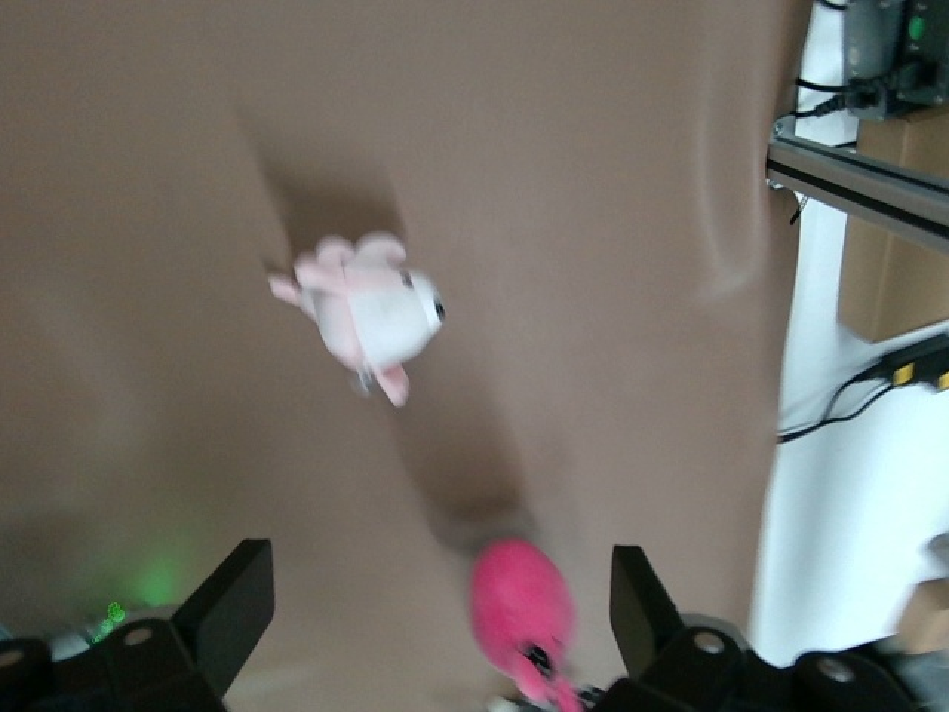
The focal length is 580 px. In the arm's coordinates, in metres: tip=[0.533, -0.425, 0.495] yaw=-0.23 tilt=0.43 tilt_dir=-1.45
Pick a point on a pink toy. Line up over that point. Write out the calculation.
Pink toy: at (377, 312)
Spot straight below the gripper: (390, 200)
Offset right in the picture ≈ -0.022 m
Offset up in the picture ≈ -0.066 m
Picture right, in the arm's axes = (cos(yaw), sin(yaw)) = (cos(-0.23), sin(-0.23)) = (0.974, -0.228)
Picture up, in the arm's axes = (-sin(yaw), cos(yaw)) = (0.228, 0.974)
Move = offset right · picture right + offset up · picture up = -0.022 · (0.974, -0.228) + (-0.066) · (0.228, 0.974) = (-0.036, -0.059) m
Target = tip + move = (0.533, -0.425) + (-0.036, -0.059) = (0.497, -0.484) m
Distance to move = √((-0.036)² + (-0.059)²) = 0.069 m
Lined up before the move (within 0.02 m)? 0.069 ≥ 0.02, so no
